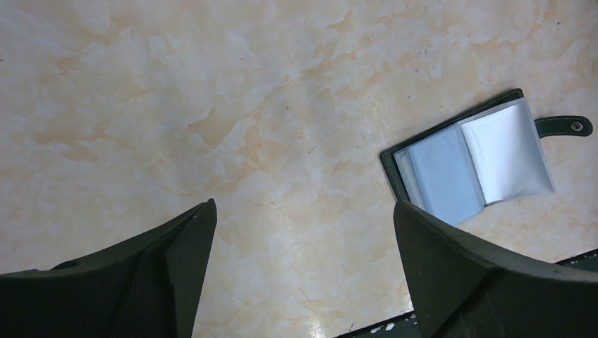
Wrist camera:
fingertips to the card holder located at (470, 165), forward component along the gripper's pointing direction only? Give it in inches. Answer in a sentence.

Along the gripper's pointing direction, the card holder located at (470, 165) lies ahead of the fingertips by 4.6 inches.

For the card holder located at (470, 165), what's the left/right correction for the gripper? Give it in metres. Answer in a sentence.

I need to move sideways to line up with the card holder located at (470, 165), and the move is 0.165 metres right.

